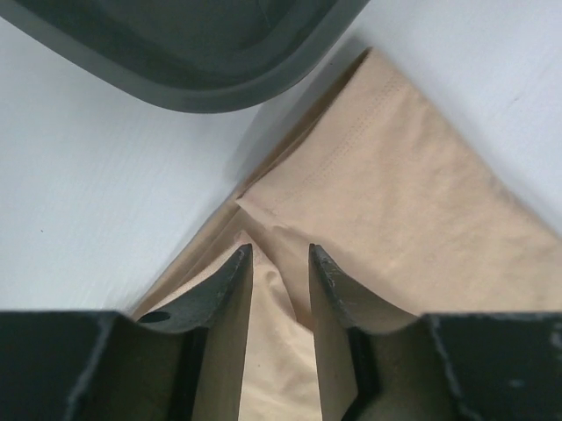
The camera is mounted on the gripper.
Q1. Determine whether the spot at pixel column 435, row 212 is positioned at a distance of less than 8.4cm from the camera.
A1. No

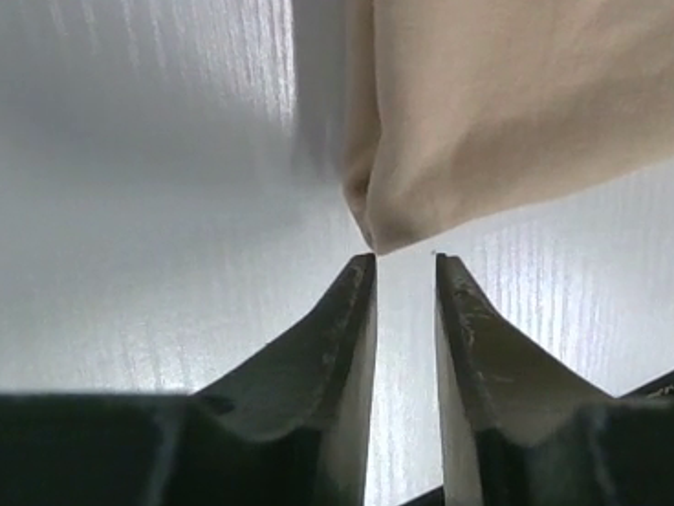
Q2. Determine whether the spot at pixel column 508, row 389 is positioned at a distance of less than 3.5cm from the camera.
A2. No

